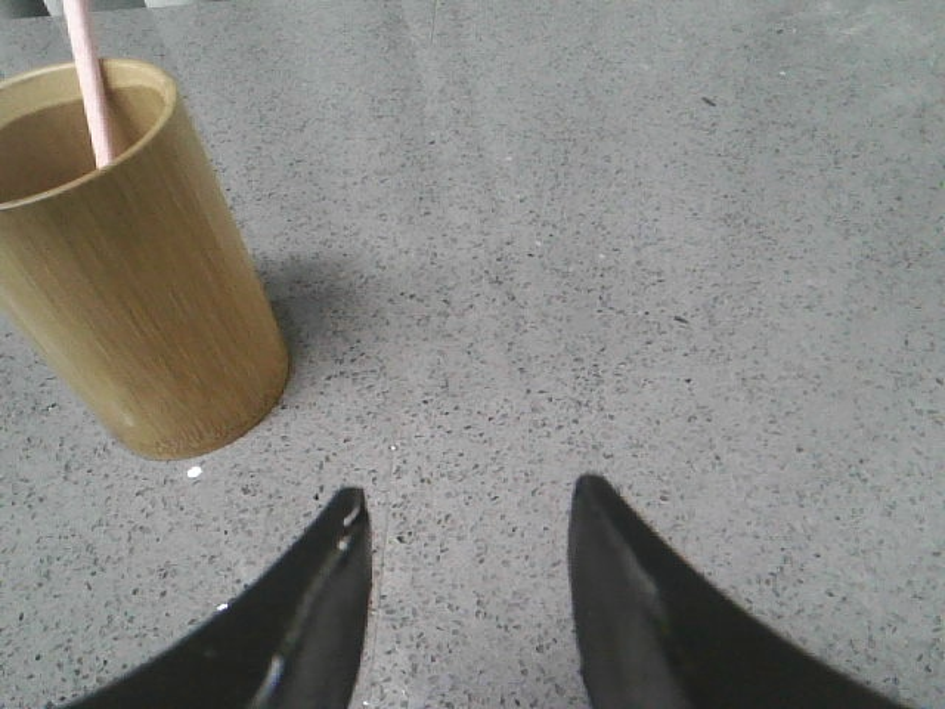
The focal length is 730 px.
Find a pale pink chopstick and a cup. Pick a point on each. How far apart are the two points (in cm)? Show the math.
Pale pink chopstick: pixel (96, 117), depth ≈ 24.4 cm
Cup: pixel (129, 281), depth ≈ 22.4 cm
Offset in the image plane ≈ 6.0 cm
Depth offset = 24.4 − 22.4 = 2.0 cm
Distance = √(offset in the image plane² + depth offset²) = √(6.0² + 2.0²) = 6.3 cm
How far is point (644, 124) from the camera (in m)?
0.418
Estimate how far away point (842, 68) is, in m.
0.437
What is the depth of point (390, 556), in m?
0.258
